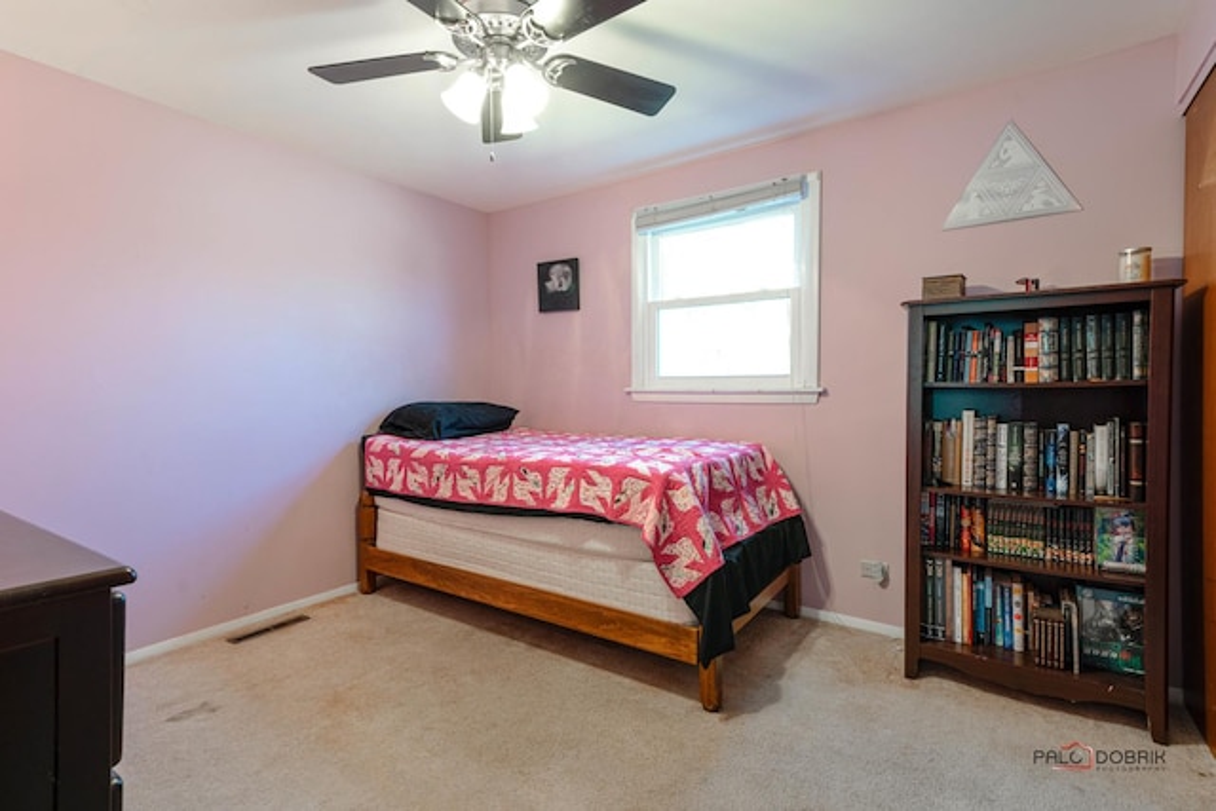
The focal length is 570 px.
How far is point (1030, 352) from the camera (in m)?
2.04
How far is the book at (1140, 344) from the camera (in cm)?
183.4
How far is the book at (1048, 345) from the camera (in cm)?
199.7
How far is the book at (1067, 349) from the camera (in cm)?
198.2
